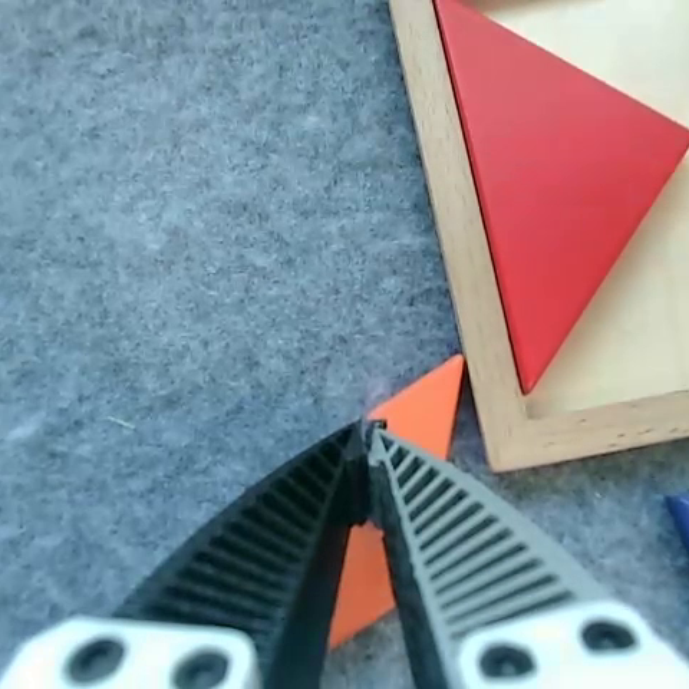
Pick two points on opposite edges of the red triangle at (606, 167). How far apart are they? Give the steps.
Real size ≈ 4.5 cm
Edge pixels: (479, 196), (685, 150)
Apparent size = sqrt((685 - 479)^2 + (196 - 150)^2) = 211 px
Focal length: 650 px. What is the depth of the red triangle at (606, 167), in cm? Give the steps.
Depth = focal length * real size / apparent size = 650 * 4.5 / 211 = 13.9 cm
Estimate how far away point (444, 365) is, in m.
0.137
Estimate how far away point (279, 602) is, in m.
0.083
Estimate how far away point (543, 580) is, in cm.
8.4
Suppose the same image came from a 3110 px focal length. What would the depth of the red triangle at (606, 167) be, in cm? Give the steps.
Depth = focal length * real size / apparent size = 3110 * 4.5 / 211 = 66.3 cm
